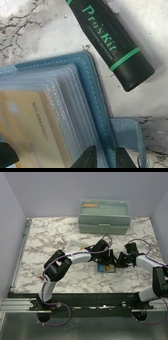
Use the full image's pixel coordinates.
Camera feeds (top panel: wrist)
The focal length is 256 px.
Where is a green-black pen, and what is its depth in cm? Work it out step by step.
Location: (101, 33)
Opposite edges: (81, 28), (110, 7)
Span in the image = sqrt((110 - 81)**2 + (28 - 7)**2) = 36 px
Real span ~ 1.6 cm
Depth = focal length * real span / span in the image = 256 * 1.6 / 36 = 11.4 cm
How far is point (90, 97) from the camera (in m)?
0.145
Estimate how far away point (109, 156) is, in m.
0.160
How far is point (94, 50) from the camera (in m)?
0.135
